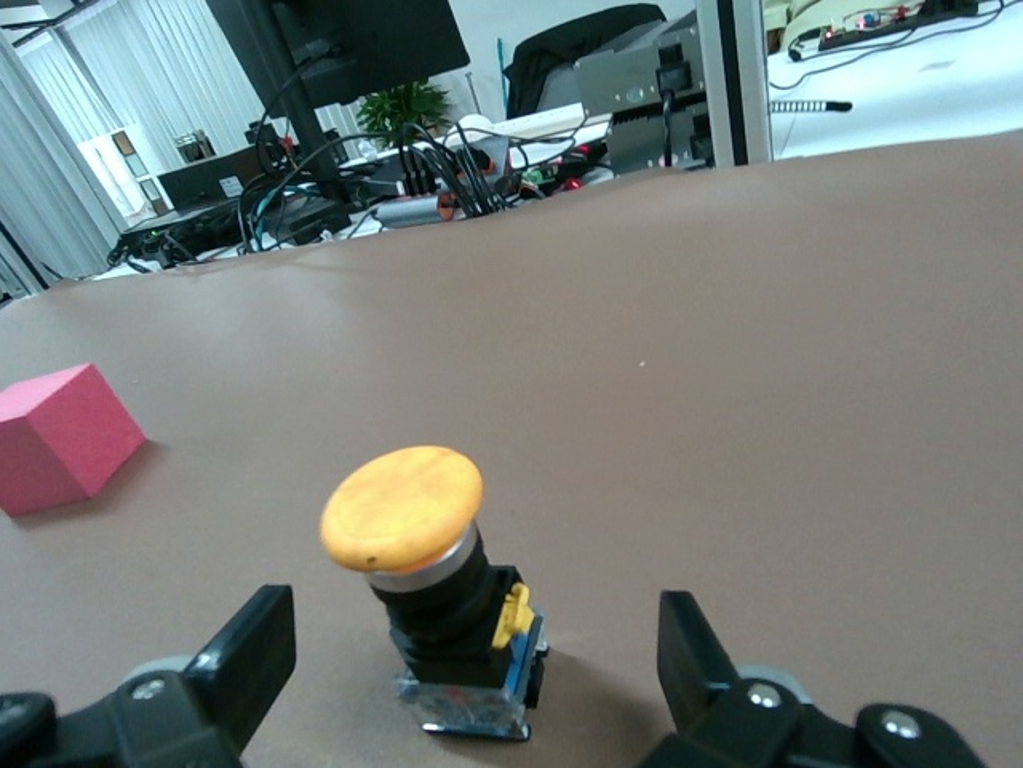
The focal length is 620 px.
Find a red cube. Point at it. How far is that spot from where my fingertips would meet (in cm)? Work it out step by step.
Where the fingertips would meet: pixel (477, 625), depth ≈ 16.4 cm
Red cube: pixel (69, 432), depth ≈ 34.7 cm
Forward = object depth − fingertip depth = 34.7 − 16.4 = 18.3 cm
Right of the fingertips ≈ -24.2 cm
Down from the fingertips ≈ -3.9 cm
Straight-line distance = √(forward² + right² + down²) = √(18.3² + (-24.2)² + (-3.9)²) = 30.6 cm
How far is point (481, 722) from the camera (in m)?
0.160
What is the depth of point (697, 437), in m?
0.247
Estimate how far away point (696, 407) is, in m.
0.265
